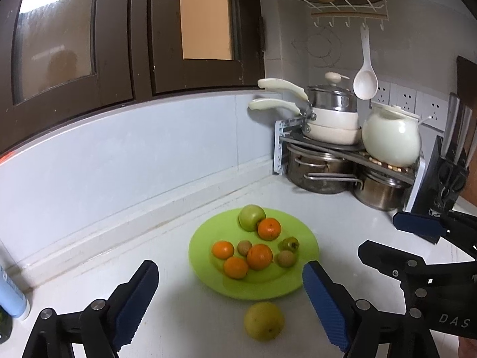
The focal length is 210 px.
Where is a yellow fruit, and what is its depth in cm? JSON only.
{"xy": [264, 320], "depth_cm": 20.5}
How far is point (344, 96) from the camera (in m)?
0.399
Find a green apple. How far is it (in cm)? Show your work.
Location: (251, 217)
Edges: (241, 228), (258, 206)
Apparent span = √((258 − 241)² + (228 − 206)²) = 28 px
True span ≈ 5.2 cm
Distance = focal length × true span ÷ apparent span = 210 × 5.2 ÷ 28 = 39.0 cm
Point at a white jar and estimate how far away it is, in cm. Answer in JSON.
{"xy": [390, 140], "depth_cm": 31.8}
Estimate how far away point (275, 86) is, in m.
0.414
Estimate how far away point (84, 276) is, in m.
0.304
